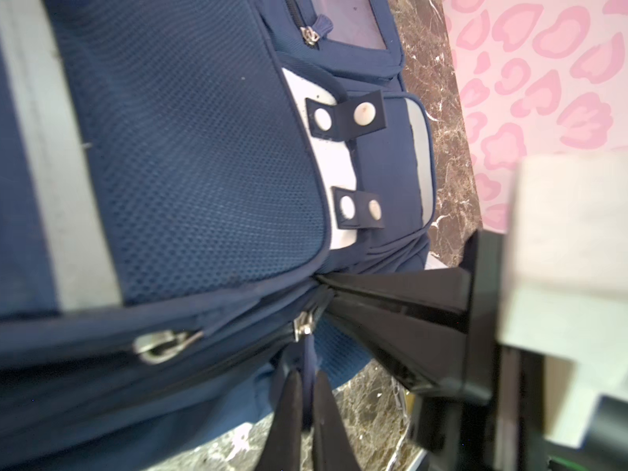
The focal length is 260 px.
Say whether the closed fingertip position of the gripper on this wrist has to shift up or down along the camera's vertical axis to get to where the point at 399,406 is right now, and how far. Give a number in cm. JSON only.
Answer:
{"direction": "down", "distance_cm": 13.5}

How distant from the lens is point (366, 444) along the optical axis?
0.270 meters

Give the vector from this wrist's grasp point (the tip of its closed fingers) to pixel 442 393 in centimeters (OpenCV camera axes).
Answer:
(5.3, 0.6, 0.8)

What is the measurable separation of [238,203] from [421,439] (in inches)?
5.23

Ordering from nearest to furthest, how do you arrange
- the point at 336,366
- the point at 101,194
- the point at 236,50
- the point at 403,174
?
the point at 101,194 → the point at 236,50 → the point at 336,366 → the point at 403,174

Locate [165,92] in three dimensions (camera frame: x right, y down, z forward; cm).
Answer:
(-4.9, -4.4, 8.5)

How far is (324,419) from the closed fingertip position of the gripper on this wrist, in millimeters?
26

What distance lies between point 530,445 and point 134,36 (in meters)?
0.180

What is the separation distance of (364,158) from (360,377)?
210 mm

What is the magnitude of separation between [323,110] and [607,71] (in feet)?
1.926

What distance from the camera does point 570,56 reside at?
1.571ft

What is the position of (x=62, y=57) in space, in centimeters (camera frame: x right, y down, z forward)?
(-6.2, -4.1, 6.2)

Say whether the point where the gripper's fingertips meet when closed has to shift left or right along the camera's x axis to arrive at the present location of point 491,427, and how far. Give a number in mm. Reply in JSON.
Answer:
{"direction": "right", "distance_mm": 68}

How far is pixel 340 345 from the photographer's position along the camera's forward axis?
6.15 inches

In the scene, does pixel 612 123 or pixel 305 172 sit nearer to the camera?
pixel 305 172

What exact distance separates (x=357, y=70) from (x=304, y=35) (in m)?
0.045

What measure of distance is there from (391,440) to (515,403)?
25.4 centimetres

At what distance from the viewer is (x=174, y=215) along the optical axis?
73mm

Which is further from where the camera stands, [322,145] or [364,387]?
[364,387]

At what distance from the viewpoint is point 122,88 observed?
2.87 inches

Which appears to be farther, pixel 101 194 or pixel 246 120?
pixel 246 120

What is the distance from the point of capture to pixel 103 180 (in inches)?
2.48

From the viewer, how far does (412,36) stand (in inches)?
17.51

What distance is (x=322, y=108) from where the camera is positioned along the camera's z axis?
0.547ft

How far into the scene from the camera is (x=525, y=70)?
52.2cm

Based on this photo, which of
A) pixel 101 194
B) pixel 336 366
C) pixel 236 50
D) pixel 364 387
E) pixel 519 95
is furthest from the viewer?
pixel 519 95

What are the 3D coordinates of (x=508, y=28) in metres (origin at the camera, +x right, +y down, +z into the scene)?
(0.381, -0.382, 0.529)
